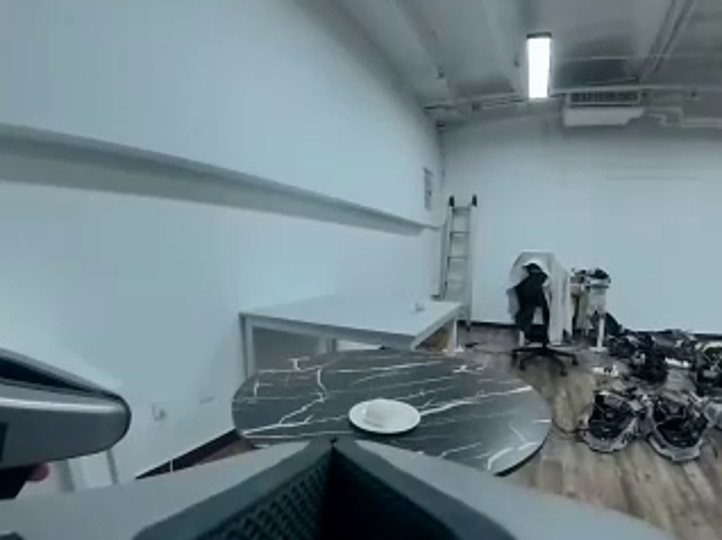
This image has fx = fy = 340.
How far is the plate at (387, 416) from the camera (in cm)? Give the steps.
Physical span ≈ 16.1 cm
Edges: (348, 416), (421, 416)
Span in pixels = 421 − 348 = 73 px
Distance = focal length × physical span ÷ span in pixels = 340 × 16.1 ÷ 73 = 75.0 cm
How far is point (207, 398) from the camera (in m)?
1.648
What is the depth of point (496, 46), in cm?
316.1
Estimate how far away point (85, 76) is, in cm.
93.9
